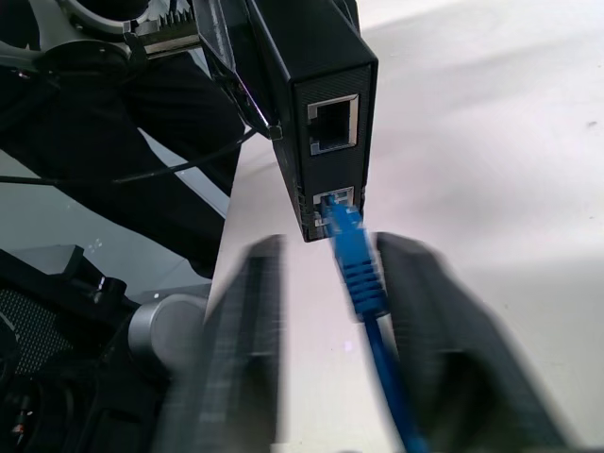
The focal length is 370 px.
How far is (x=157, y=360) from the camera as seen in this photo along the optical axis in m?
0.390

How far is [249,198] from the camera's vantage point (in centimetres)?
26.7

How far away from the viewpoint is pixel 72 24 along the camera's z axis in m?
0.208

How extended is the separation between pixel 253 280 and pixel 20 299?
555mm

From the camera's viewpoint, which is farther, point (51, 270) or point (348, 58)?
point (51, 270)

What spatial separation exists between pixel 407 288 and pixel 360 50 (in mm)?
50

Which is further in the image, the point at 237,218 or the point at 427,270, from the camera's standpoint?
the point at 237,218

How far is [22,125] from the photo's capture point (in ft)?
1.843

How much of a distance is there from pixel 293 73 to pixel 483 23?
0.334 meters

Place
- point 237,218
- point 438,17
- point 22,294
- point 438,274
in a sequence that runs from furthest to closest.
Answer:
point 22,294
point 438,17
point 237,218
point 438,274

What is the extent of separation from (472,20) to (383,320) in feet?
1.166

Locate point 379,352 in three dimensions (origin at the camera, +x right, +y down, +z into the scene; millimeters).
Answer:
(18, 27, 80)

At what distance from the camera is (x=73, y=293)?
51.6 centimetres

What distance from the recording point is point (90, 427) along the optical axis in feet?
1.021

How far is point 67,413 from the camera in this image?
0.300 meters

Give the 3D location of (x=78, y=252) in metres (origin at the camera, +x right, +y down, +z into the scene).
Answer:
(-0.376, 0.046, 0.636)

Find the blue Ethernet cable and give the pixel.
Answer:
(359, 268)

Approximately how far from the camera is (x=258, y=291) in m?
0.073
